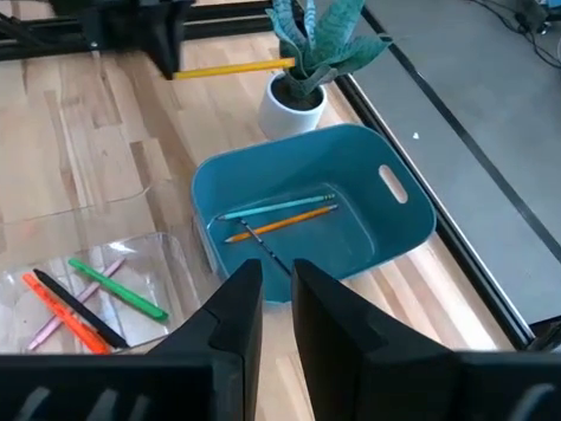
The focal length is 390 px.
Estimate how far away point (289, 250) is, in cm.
54.5
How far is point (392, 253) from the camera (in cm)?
51.7
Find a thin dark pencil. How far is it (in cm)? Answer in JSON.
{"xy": [113, 338], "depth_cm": 44.1}
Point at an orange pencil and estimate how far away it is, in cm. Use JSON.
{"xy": [310, 214], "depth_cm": 57.5}
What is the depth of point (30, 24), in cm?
66.2
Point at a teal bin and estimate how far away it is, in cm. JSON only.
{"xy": [326, 161], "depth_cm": 56.5}
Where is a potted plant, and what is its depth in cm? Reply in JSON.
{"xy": [330, 53], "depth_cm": 56.2}
